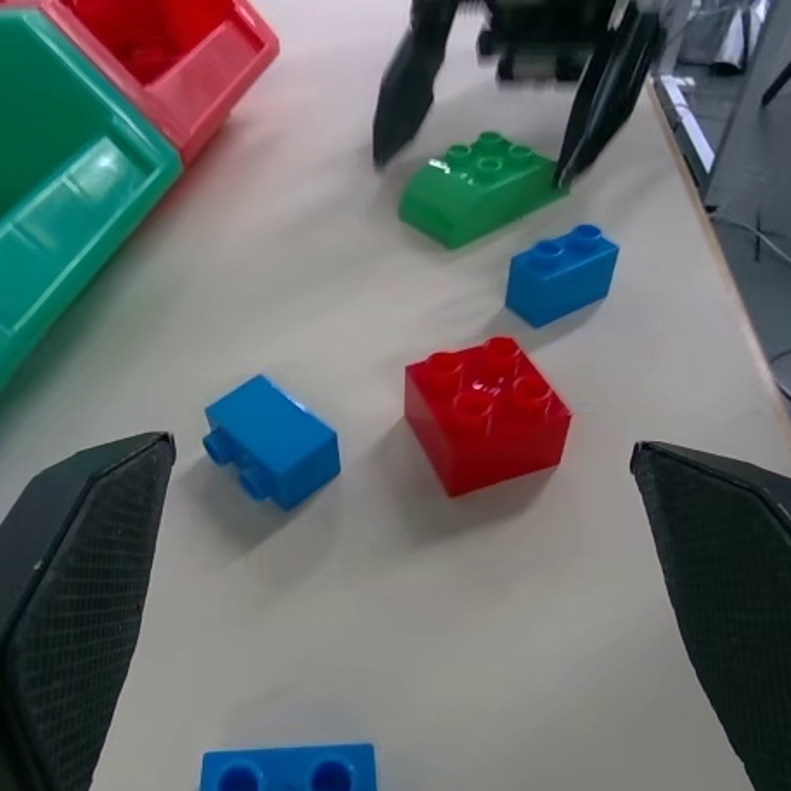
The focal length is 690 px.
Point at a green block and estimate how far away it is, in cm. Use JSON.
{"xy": [492, 180], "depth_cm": 25.4}
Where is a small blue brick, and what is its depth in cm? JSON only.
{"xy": [281, 449], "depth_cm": 17.2}
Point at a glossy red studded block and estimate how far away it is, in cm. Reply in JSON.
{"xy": [488, 423], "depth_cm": 16.5}
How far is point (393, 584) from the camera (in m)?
0.158
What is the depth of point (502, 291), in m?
0.231
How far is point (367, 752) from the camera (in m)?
0.122
